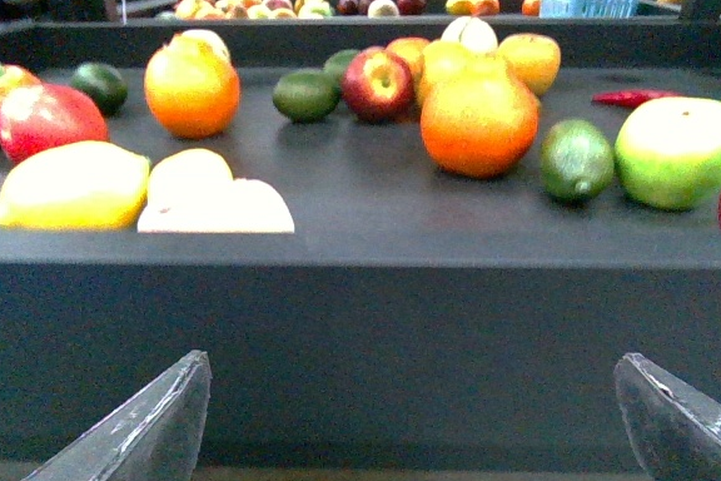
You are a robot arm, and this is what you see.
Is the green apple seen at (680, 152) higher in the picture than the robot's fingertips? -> Yes
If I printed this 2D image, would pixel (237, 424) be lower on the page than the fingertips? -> Yes
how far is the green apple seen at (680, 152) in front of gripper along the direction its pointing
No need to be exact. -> Approx. 25 cm
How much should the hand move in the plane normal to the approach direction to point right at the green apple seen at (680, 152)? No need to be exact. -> Right: 20 cm, then down: 3 cm
